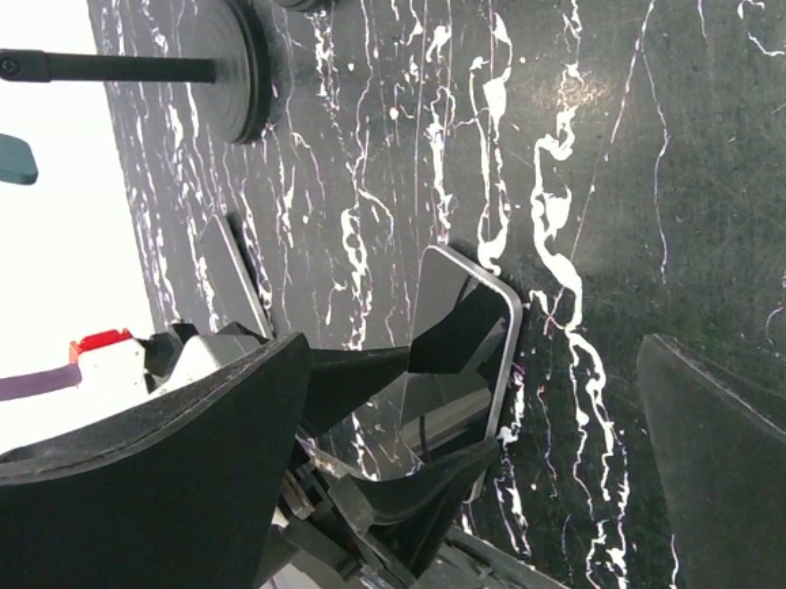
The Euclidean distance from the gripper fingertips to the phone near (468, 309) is 0.166 meters.
